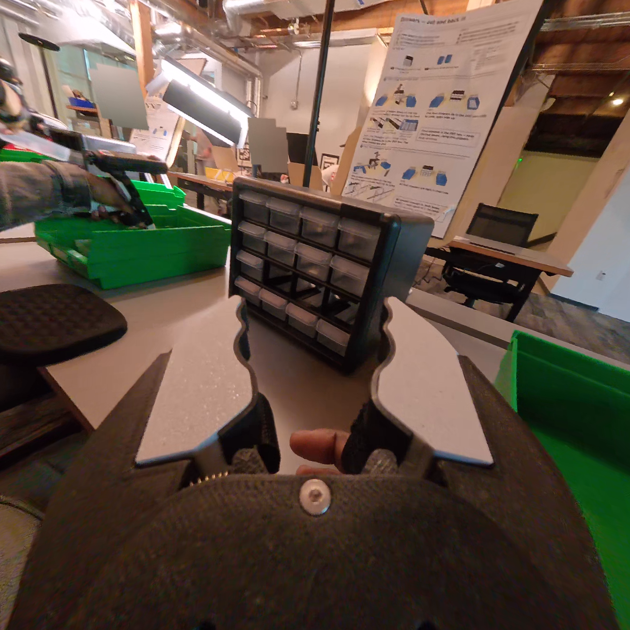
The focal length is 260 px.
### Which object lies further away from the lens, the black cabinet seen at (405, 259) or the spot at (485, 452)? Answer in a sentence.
The black cabinet seen at (405, 259) is more distant.

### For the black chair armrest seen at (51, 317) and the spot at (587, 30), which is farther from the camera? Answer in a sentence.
The spot at (587, 30) sits farther back.

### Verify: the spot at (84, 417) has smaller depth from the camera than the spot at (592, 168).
Yes

